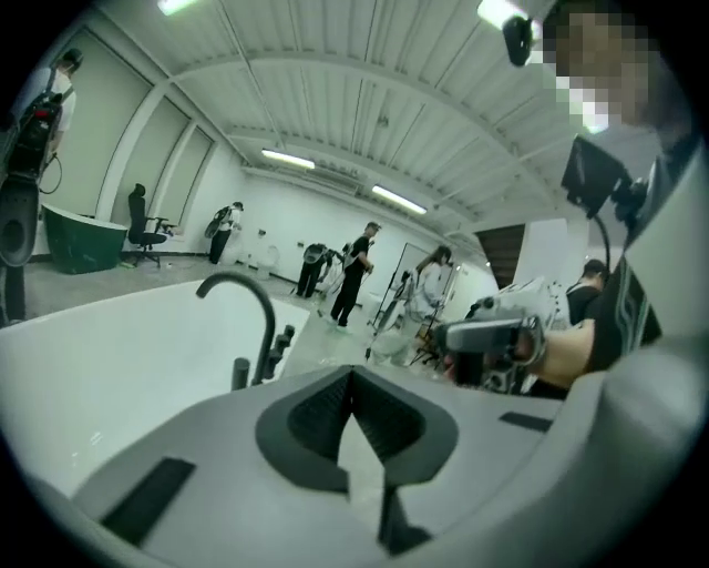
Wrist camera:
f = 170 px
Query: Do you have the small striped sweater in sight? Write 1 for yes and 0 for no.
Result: 0
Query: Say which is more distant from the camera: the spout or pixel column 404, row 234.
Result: pixel column 404, row 234
